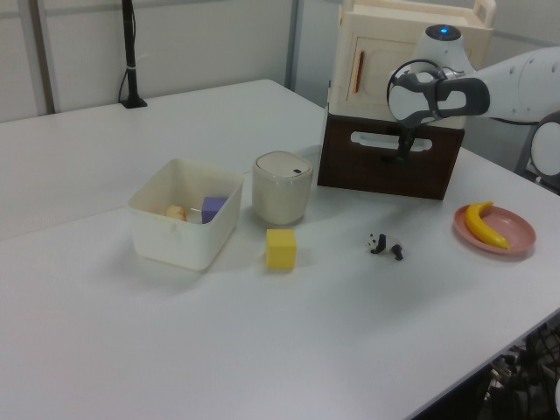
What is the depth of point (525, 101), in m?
0.785
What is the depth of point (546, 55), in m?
0.758
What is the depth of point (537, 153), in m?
0.688
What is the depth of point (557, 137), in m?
0.656
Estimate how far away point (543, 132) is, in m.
0.679
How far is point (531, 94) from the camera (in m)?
0.768
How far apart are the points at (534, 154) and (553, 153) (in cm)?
4.0
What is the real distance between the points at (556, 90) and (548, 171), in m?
0.130
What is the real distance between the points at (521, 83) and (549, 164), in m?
0.172
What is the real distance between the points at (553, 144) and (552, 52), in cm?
17.8
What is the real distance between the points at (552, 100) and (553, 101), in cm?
0.3
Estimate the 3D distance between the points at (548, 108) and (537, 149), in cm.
10.5
